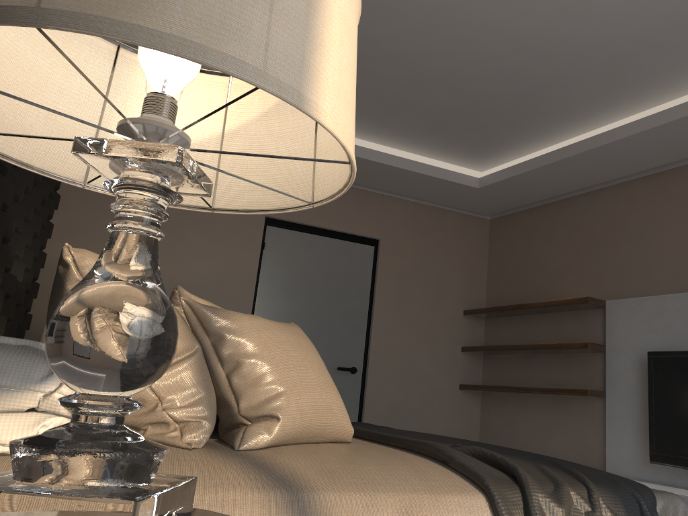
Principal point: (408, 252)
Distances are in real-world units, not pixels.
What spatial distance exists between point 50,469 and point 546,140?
4.15m

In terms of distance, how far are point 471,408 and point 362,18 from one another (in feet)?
11.2

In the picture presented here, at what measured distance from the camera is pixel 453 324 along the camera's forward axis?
5.27 metres

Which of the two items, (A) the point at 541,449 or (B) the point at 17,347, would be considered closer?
(B) the point at 17,347

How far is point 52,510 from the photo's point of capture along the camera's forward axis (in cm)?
50

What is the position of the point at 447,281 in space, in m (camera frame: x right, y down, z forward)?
(0.35, 0.27, 5.32)

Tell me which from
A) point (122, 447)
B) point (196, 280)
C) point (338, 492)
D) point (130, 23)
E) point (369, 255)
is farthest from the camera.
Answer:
point (369, 255)

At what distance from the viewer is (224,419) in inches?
60.2

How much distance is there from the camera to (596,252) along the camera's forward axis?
4.56 metres

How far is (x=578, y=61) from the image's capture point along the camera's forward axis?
3.32 m

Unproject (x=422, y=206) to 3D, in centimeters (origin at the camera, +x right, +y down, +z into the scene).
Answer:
(12, -41, 535)

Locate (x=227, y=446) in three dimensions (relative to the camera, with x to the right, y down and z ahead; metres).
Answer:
(-0.45, 0.48, 1.45)

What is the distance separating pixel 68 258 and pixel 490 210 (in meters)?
4.35

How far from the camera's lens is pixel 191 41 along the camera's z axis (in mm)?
481

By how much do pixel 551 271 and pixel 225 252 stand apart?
2613 mm

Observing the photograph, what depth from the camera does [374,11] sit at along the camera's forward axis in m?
3.04

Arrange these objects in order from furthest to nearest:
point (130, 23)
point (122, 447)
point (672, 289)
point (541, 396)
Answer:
point (541, 396) > point (672, 289) > point (122, 447) > point (130, 23)

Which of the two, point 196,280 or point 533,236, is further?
point 533,236

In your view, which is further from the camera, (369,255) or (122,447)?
(369,255)

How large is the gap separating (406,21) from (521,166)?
1.75 metres

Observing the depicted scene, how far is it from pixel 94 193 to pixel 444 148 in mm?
2567

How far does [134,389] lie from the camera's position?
0.60 meters

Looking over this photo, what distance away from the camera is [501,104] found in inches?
152
